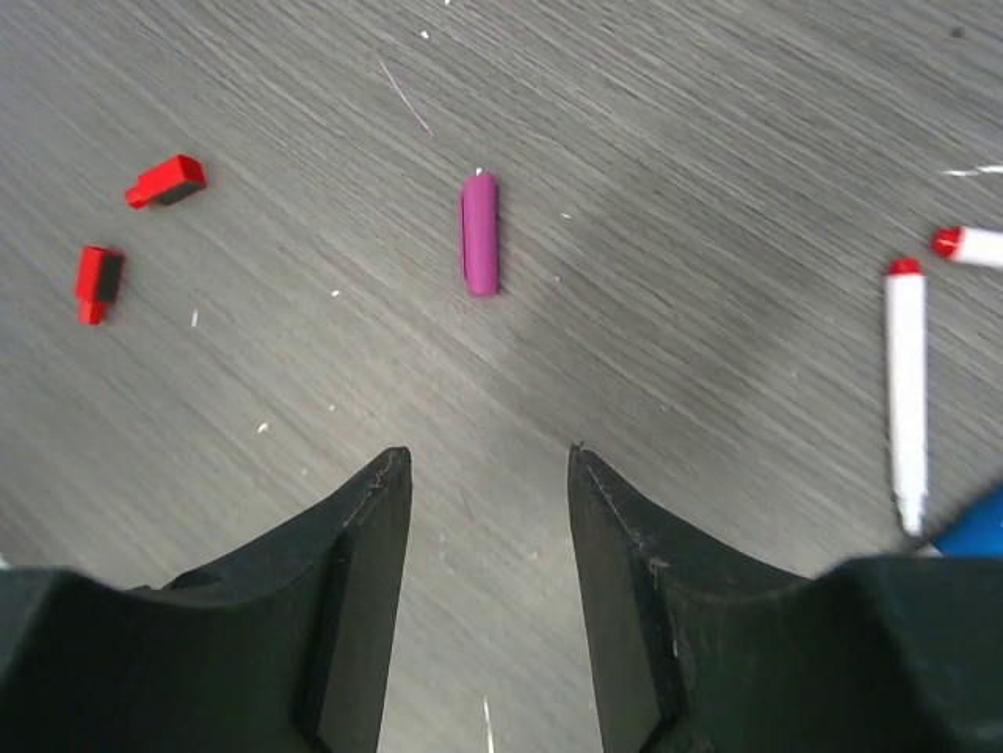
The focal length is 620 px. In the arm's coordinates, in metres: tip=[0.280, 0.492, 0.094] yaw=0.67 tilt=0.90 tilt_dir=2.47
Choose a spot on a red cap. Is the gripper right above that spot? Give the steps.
Red cap: at (945, 242)
Where the gripper would land: (544, 431)
Error right in the picture ~ 0.122 m
Error up in the picture ~ 0.059 m
Picture right, in the arm's axes = (cos(yaw), sin(yaw)) = (cos(0.67), sin(0.67)) = (0.784, 0.621)
Picture up, in the arm's axes = (-sin(yaw), cos(yaw)) = (-0.621, 0.784)
Move = error right * picture right + error up * picture up = 0.122 * (0.784, 0.621) + 0.059 * (-0.621, 0.784) = (0.059, 0.122) m
Target = tip + move = (0.280, 0.492) + (0.059, 0.122) = (0.339, 0.614) m
Distance to move = sqrt(0.059**2 + 0.122**2) = 0.136 m
Lined up (within 0.02 m)? 0.136 >= 0.02, so no
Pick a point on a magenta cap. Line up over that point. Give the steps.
Magenta cap: at (478, 195)
Where the gripper would land: (544, 431)
Error right in the picture ~ -0.020 m
Error up in the picture ~ 0.082 m
Picture right, in the arm's axes = (cos(yaw), sin(yaw)) = (cos(0.67), sin(0.67)) = (0.784, 0.621)
Picture up, in the arm's axes = (-sin(yaw), cos(yaw)) = (-0.621, 0.784)
Move = error right * picture right + error up * picture up = -0.020 * (0.784, 0.621) + 0.082 * (-0.621, 0.784) = (-0.067, 0.052) m
Target = tip + move = (0.280, 0.492) + (-0.067, 0.052) = (0.213, 0.544) m
Distance to move = sqrt((-0.067)**2 + 0.052**2) = 0.085 m
Already lined up (within 0.02 m)? 0.085 >= 0.02, so no
